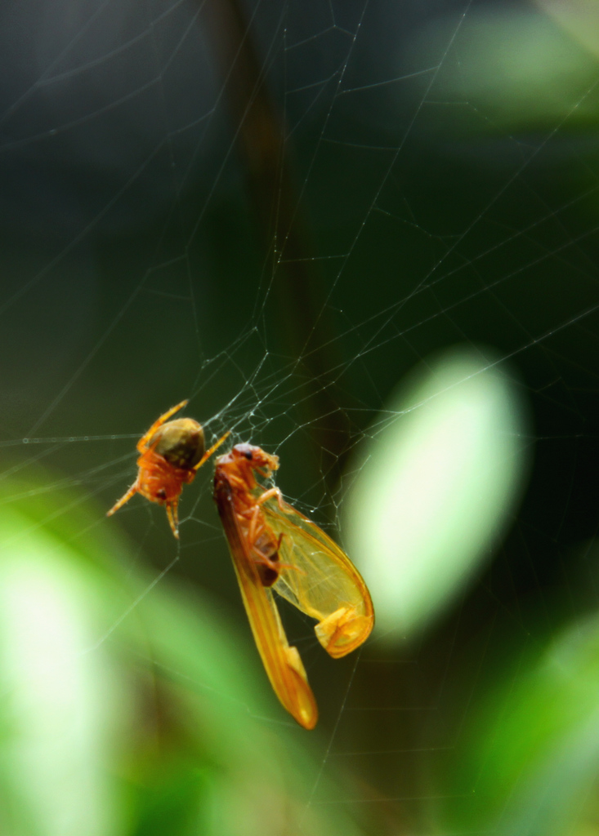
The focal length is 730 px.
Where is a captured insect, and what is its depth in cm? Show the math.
Pixel: (289, 575)
Edges: (237, 444), (315, 725)
Apparent size = sqrt((315 - 237)^2 + (725 - 444)^2) = 292 px
Actual size: about 1.3 cm
Depth = focal length * actual size / apparent size = 730 * 1.3 / 292 = 3.2 cm
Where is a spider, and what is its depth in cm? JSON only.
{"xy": [168, 462], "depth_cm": 3.7}
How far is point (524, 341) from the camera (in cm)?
4.5
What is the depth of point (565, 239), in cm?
4.2
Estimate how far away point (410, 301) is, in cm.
4.6
